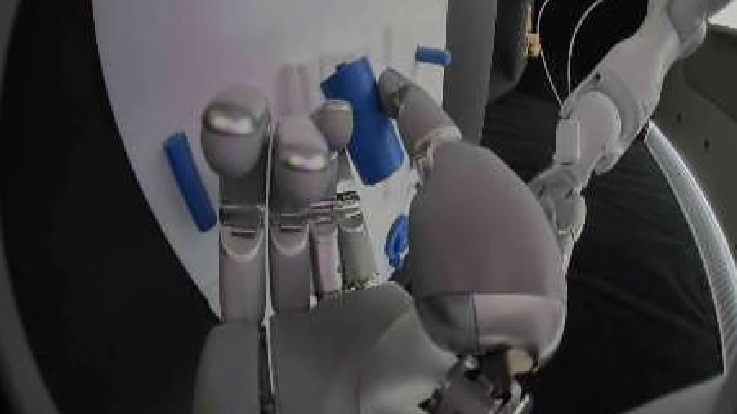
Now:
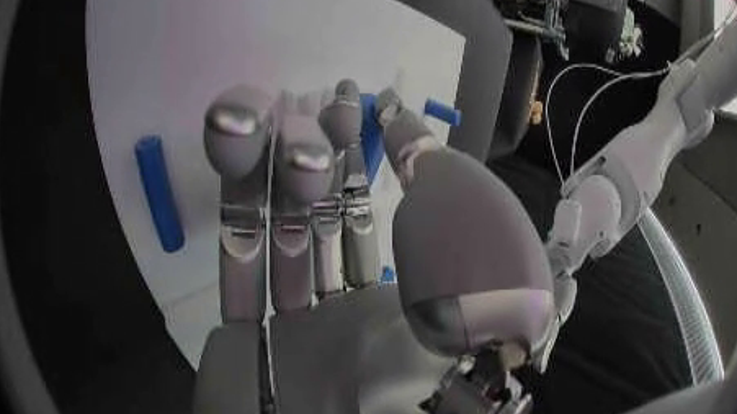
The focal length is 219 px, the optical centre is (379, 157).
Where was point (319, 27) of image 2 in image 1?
[307, 3]
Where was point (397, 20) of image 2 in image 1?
out of view
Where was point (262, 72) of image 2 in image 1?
[263, 58]
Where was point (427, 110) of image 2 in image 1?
[418, 57]
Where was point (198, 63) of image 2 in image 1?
[204, 64]
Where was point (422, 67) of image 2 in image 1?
[409, 19]
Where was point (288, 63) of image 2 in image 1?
[285, 43]
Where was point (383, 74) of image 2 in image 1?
[371, 34]
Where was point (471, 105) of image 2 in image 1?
[463, 46]
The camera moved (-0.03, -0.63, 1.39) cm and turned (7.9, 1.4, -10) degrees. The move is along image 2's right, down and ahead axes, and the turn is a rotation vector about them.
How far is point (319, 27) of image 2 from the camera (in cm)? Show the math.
Match in image 1: (307, 3)
Lens distortion: too large to triangulate
Estimated depth ≈ 13.4 cm
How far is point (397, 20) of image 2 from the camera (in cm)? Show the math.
Match in image 1: out of view, so can't triangulate
Estimated depth ≈ 18.4 cm
